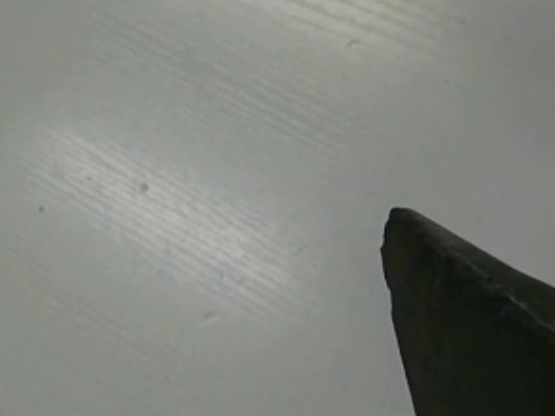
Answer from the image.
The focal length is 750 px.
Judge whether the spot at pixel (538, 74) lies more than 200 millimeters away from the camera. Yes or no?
Yes
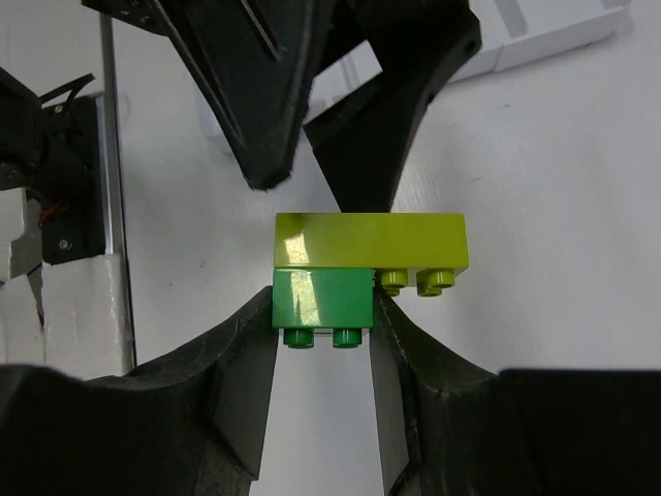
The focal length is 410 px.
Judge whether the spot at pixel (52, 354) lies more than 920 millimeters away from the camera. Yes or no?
No
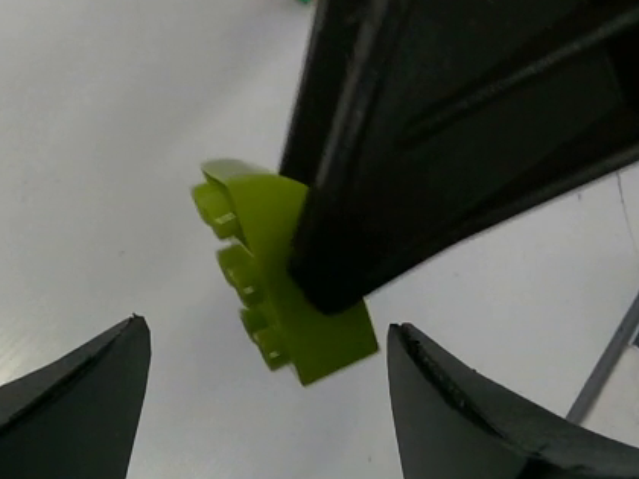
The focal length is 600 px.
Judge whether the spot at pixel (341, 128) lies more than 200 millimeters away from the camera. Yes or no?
No
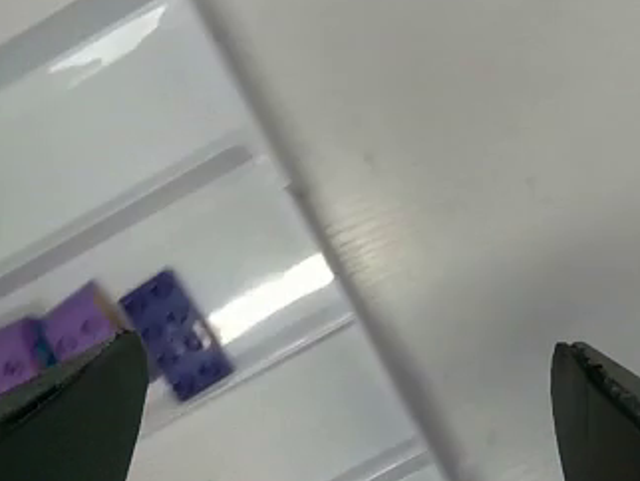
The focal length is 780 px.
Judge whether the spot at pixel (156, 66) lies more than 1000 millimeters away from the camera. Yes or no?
No
